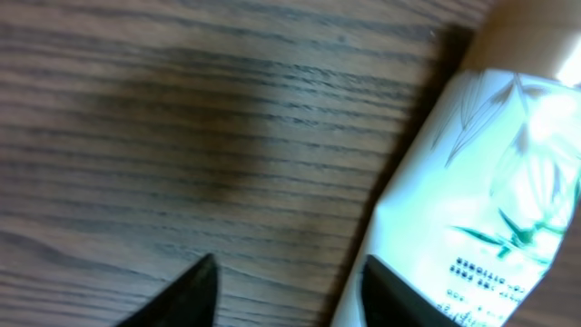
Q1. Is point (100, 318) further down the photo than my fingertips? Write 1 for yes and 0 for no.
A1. 1

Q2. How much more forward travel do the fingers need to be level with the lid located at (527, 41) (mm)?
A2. 39 millimeters

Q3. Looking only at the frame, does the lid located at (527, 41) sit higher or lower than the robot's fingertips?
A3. higher

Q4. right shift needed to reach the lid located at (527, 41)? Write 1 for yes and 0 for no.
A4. 1

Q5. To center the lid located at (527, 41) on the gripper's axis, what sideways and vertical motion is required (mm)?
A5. right by 84 millimeters; up by 67 millimeters

